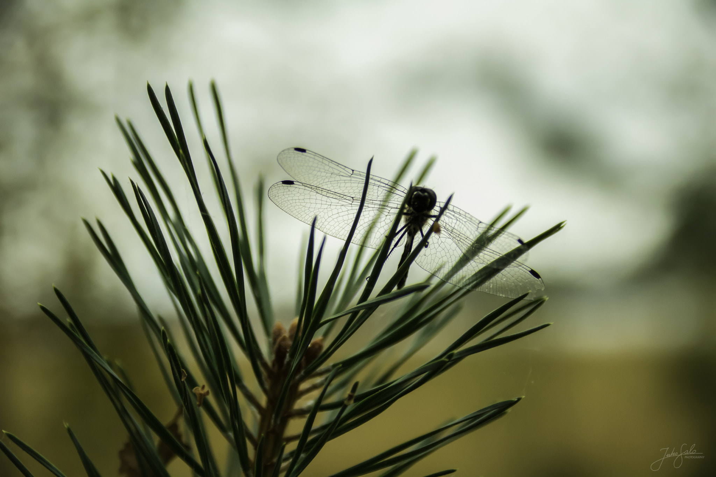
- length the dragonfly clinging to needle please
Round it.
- 5 cm
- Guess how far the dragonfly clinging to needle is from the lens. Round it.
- 8 cm
